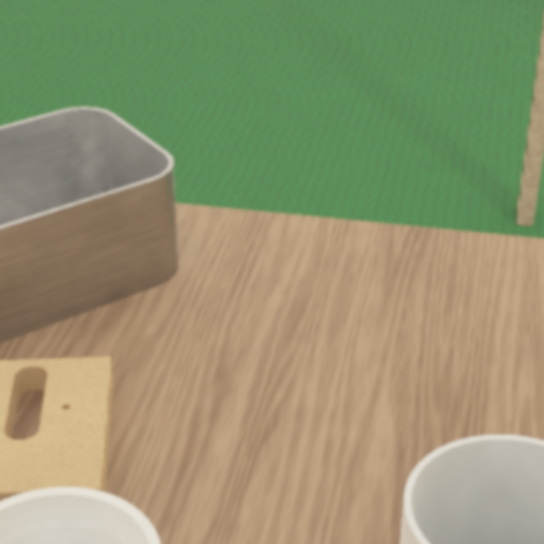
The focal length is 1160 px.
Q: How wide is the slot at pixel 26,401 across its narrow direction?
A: 1.9 cm.
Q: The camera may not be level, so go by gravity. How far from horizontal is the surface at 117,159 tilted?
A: 90 degrees.
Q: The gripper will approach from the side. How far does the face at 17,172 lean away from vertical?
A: 0 degrees.
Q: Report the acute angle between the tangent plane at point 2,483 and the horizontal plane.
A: 0 degrees.
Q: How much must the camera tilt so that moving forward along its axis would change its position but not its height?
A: 32 degrees.
